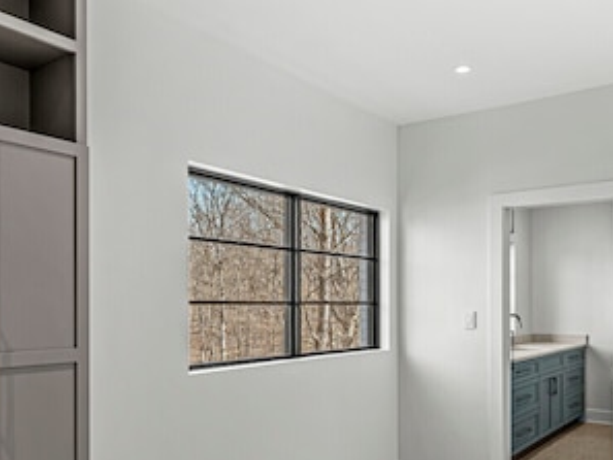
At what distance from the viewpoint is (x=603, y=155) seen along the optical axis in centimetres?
382

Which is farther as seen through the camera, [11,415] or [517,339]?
[517,339]

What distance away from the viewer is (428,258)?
4.54m

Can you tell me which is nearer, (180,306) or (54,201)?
(54,201)

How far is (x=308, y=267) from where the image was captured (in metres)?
4.06

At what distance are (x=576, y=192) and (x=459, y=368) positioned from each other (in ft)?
4.68

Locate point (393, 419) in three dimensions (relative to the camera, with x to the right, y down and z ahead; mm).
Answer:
(645, 1410, 4522)

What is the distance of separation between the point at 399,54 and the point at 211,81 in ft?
3.34

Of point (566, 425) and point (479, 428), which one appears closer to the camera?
point (479, 428)

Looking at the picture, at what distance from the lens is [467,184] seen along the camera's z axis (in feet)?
14.4

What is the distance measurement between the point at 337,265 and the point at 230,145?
1.26 meters

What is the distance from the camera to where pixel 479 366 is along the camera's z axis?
4205 mm

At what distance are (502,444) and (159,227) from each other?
265cm

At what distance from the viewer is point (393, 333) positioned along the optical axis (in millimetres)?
4573

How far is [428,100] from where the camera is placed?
4.24 m

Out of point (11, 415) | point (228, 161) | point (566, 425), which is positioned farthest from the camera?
point (566, 425)

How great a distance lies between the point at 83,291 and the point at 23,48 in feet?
2.81

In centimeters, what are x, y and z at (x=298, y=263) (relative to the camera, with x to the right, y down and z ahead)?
(-4, 22, 396)

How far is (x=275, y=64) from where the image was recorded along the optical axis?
3787mm

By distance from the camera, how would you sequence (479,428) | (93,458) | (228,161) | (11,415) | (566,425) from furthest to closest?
(566,425) > (479,428) > (228,161) > (93,458) > (11,415)

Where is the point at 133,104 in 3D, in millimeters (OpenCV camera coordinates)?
(-754, -542, 3014)

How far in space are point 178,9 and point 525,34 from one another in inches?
66.5

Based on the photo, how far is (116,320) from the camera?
283 cm
